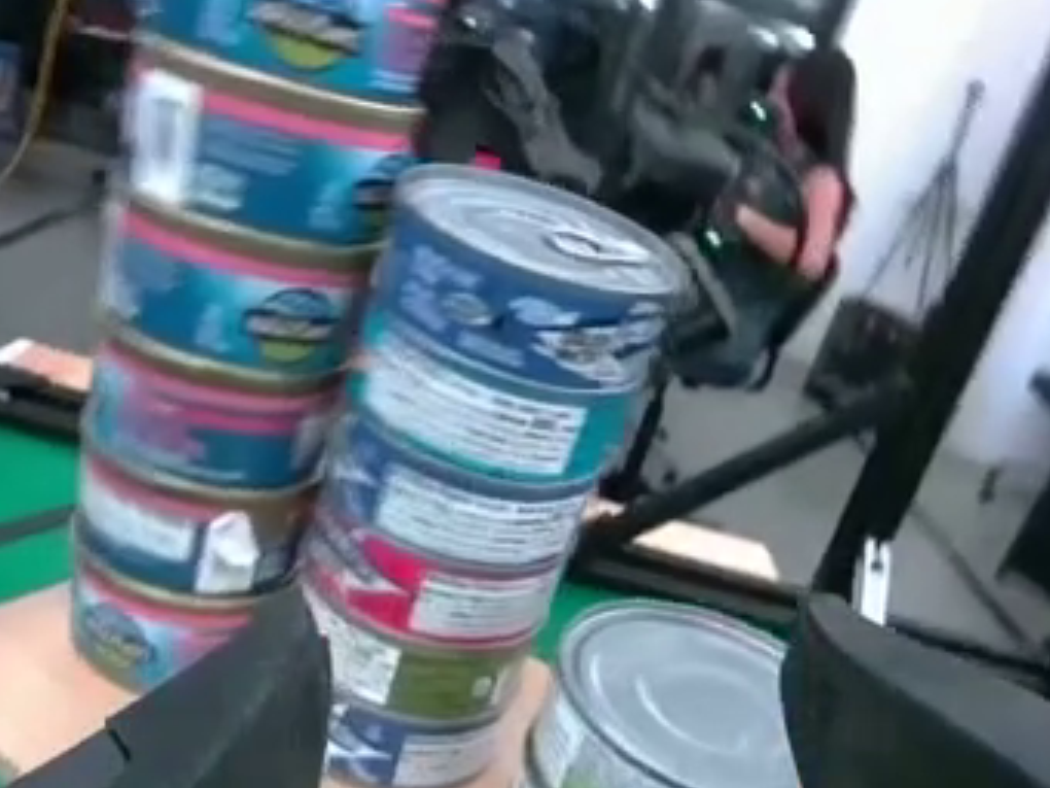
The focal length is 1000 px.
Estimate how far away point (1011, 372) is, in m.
4.084
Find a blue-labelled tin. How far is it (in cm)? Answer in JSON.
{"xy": [270, 156], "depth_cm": 27.1}
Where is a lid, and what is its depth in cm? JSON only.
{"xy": [668, 669], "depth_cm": 26.6}
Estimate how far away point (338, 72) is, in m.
0.266
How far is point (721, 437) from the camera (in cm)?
374.5
